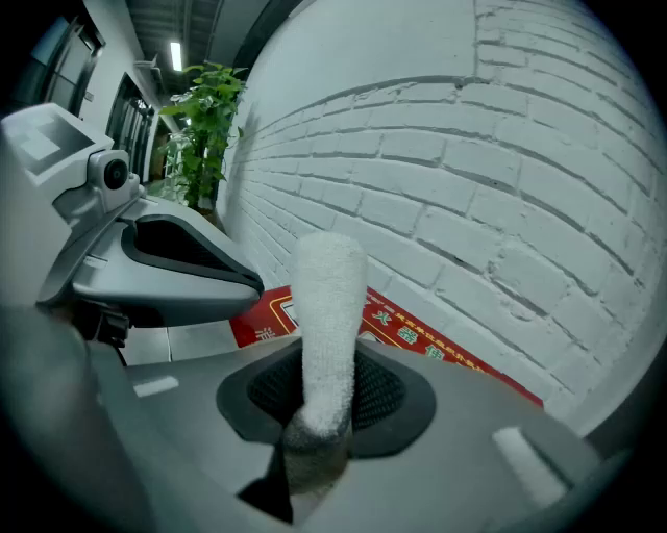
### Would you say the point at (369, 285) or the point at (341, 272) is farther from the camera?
the point at (369, 285)

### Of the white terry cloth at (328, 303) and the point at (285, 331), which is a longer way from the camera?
the point at (285, 331)

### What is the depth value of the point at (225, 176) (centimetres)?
154.0 centimetres

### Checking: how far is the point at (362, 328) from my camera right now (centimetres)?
15.8 centimetres

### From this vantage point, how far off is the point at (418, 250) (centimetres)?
23.7 centimetres

